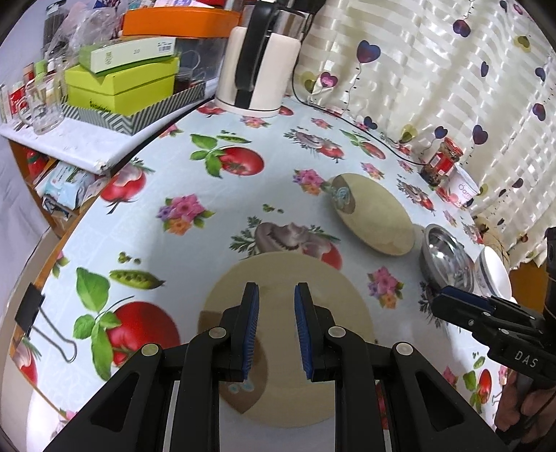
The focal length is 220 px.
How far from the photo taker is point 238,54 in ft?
1.010

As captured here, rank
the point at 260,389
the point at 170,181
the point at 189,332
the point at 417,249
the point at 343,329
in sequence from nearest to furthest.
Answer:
the point at 343,329 < the point at 260,389 < the point at 189,332 < the point at 170,181 < the point at 417,249

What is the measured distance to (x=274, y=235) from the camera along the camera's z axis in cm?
23.7

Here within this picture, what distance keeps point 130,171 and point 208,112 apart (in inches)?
8.33

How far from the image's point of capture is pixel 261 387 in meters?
0.132

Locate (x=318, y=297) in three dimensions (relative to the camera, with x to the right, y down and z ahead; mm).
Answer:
(37, 64, 191)

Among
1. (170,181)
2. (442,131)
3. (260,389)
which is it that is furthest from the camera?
(442,131)

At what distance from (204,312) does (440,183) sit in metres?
0.690

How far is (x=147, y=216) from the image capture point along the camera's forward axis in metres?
0.205

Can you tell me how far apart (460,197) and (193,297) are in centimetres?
66.5

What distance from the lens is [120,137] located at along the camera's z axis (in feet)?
0.890

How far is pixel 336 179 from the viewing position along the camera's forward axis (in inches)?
12.02

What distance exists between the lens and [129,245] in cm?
18.1

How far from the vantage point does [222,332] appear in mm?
76

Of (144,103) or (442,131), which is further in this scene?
(442,131)

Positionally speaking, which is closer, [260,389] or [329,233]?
[260,389]

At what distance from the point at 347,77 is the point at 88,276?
2.113 feet

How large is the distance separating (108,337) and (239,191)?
0.211 meters

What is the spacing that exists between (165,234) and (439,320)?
0.358m

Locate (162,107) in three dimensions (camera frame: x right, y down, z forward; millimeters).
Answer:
(-201, -208, 312)

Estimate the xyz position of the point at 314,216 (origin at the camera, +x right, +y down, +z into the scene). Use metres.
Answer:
(0.045, -0.011, 0.272)

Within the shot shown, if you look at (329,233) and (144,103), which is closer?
(329,233)

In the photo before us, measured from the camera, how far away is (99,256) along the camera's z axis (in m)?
0.162
